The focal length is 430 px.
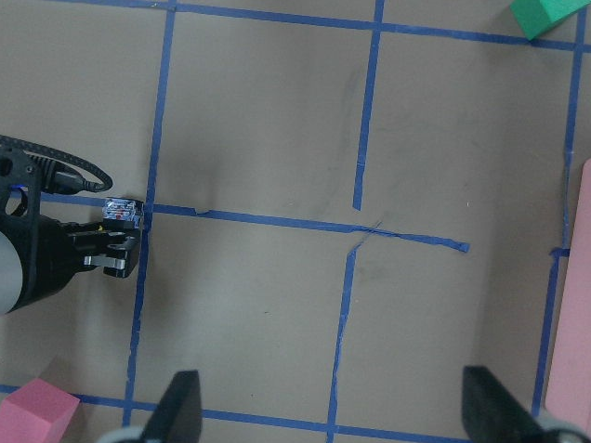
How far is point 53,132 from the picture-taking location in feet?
1.68

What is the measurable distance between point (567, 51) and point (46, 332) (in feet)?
2.29

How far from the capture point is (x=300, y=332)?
20.03 inches

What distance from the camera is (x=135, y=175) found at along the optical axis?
510mm

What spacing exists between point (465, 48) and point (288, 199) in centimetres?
26.9

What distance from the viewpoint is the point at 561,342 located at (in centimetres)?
49.1

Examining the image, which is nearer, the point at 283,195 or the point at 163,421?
the point at 163,421

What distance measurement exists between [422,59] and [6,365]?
61.5cm

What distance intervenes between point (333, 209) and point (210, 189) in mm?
146

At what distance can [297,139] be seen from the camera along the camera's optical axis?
1.657 feet

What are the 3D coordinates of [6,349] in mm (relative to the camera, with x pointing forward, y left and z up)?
(517, 349, -155)

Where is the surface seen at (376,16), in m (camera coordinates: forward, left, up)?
(0.501, -0.094, 0.239)

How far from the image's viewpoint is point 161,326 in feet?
1.68

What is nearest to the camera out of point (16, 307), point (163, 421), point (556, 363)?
point (163, 421)

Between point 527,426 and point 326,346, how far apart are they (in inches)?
16.18

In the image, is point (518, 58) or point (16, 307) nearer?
point (16, 307)

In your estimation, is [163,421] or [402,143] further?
[402,143]

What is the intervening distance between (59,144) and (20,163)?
205mm

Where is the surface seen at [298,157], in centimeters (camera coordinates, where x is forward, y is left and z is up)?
(50.6, -0.4, 7.5)

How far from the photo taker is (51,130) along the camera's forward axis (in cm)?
51.1

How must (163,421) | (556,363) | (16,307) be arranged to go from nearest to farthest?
(163,421), (16,307), (556,363)

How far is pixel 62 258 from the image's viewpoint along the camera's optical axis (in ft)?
1.18

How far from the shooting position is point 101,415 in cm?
51.5
